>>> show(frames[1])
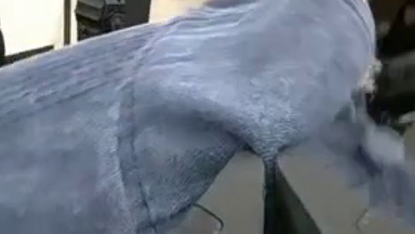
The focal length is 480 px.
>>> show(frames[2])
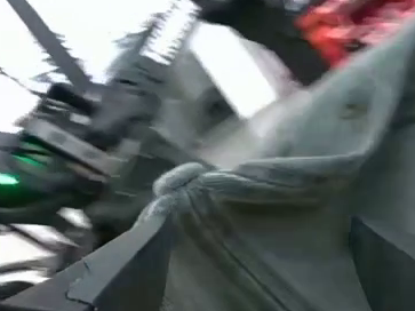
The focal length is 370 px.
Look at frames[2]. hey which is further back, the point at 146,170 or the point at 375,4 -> point at 375,4
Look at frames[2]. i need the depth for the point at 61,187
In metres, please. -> 0.216
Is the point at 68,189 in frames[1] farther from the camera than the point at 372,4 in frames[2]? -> no
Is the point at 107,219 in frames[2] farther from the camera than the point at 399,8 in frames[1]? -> no
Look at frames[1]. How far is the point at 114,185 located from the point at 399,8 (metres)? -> 0.206
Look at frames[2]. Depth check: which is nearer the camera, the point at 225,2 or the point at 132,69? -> point at 132,69
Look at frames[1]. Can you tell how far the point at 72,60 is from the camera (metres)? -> 0.124
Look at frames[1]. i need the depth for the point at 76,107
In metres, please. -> 0.117
